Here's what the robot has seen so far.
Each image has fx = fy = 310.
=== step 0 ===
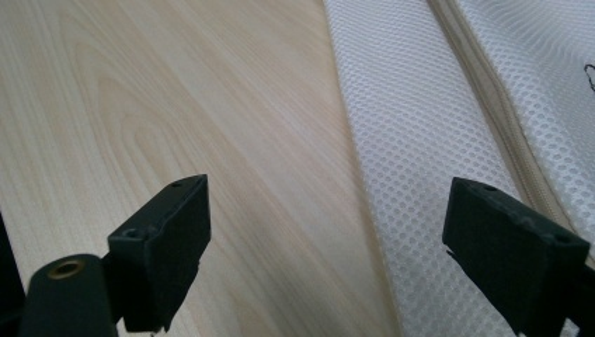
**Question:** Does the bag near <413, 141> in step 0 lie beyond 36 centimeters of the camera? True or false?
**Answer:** false

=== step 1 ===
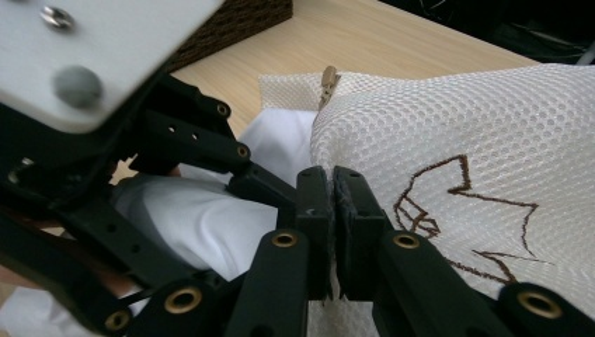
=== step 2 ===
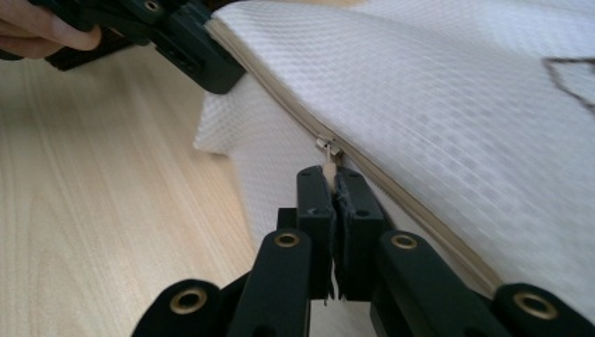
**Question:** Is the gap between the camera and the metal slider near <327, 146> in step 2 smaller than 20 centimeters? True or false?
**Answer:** true

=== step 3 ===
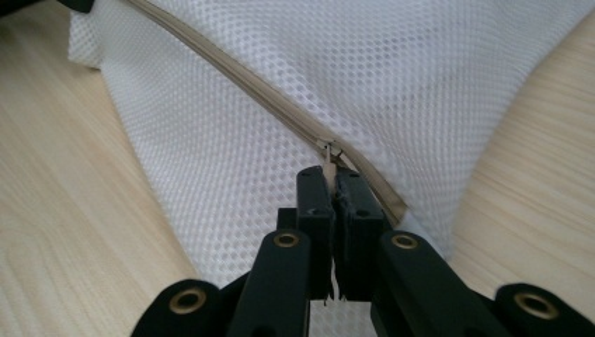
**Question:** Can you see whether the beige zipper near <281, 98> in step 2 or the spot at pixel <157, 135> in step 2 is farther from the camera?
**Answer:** the spot at pixel <157, 135> in step 2

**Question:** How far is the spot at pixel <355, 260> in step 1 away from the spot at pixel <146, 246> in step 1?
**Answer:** ~7.1 centimeters

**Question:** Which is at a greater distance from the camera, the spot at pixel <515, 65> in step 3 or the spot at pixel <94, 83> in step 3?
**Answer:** the spot at pixel <94, 83> in step 3

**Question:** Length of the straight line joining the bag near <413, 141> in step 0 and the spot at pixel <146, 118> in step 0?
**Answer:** ~14.4 centimeters

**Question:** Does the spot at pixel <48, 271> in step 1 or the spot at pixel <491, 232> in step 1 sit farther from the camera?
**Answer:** the spot at pixel <491, 232> in step 1

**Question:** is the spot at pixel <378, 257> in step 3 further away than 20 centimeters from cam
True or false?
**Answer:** false

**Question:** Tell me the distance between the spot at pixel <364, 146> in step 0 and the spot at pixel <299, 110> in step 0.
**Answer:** ~4.2 centimeters

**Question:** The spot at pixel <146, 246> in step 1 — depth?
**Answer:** ~10.2 centimeters

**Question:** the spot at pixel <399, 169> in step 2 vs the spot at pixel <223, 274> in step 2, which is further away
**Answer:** the spot at pixel <223, 274> in step 2

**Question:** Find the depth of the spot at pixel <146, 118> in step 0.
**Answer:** ~16.9 centimeters

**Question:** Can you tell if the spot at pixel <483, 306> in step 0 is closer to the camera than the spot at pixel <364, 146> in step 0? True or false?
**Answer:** true

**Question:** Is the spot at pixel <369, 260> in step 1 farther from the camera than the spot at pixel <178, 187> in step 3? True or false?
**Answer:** false

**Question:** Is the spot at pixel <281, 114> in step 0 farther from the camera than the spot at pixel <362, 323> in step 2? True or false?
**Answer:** true

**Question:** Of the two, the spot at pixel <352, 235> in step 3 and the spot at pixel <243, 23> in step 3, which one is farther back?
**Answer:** the spot at pixel <243, 23> in step 3

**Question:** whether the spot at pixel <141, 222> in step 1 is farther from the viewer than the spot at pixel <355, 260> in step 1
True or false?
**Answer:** true

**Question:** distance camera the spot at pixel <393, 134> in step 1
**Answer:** ~16.0 centimeters

